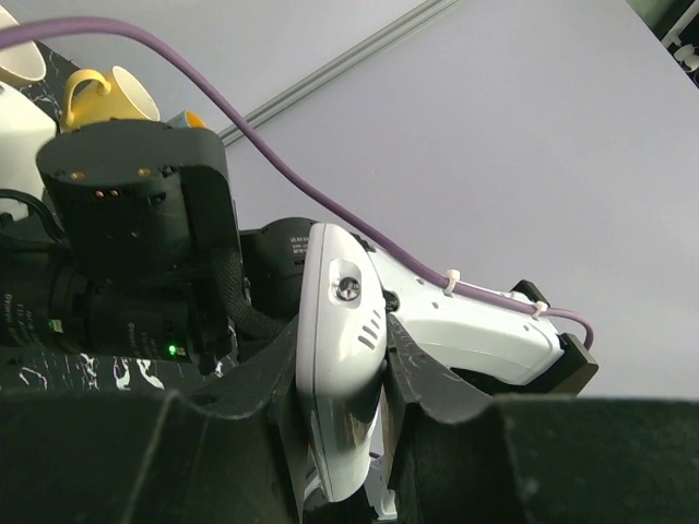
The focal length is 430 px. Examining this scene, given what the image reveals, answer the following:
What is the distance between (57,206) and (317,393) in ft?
0.436

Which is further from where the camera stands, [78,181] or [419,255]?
[419,255]

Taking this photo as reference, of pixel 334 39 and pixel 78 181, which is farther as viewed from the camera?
pixel 334 39

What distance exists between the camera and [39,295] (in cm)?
20.0

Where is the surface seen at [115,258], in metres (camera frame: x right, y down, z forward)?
(-0.094, -0.003, 0.169)

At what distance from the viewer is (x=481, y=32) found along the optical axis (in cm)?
90.3

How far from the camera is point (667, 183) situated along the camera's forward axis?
79.5cm

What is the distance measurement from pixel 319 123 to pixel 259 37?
0.722 ft

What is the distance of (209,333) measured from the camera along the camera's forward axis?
0.726 feet

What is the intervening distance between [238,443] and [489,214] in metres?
0.871

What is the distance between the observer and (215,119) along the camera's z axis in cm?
95.0

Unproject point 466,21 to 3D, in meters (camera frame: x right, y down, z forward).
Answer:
(0.251, -0.530, 0.912)

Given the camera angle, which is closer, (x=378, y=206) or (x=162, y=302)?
(x=162, y=302)

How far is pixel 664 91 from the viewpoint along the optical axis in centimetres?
81.3

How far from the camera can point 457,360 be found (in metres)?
0.298

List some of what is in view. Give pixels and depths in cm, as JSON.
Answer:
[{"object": "remote control", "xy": [340, 295], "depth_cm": 9.4}]

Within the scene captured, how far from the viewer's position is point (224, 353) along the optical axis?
0.237 metres

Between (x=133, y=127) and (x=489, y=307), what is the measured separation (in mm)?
240
